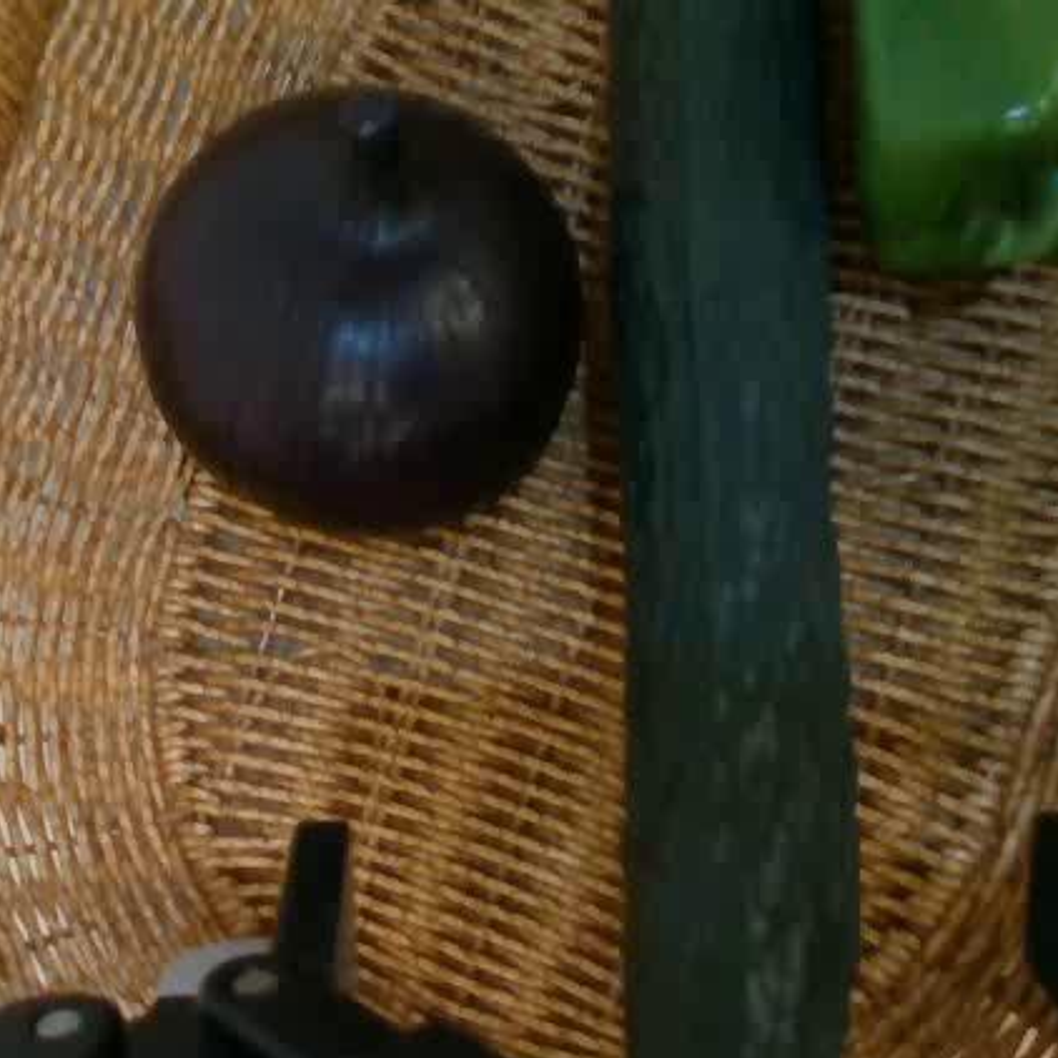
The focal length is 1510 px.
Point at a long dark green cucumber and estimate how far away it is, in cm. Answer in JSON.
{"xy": [733, 628], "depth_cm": 24.1}
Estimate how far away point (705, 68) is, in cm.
26.6
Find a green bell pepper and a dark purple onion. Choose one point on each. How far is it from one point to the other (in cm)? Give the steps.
Green bell pepper: at (1026, 126), depth ≈ 23.2 cm
Dark purple onion: at (357, 307), depth ≈ 24.9 cm
Difference in the image plane ≈ 10.4 cm
Depth difference = 24.9 - 23.2 = 1.7 cm
Distance = √(difference in the image plane² + depth difference²) = √(10.4² + 1.7²) = 10.5 cm
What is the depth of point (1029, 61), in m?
0.230
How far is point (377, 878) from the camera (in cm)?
30.7
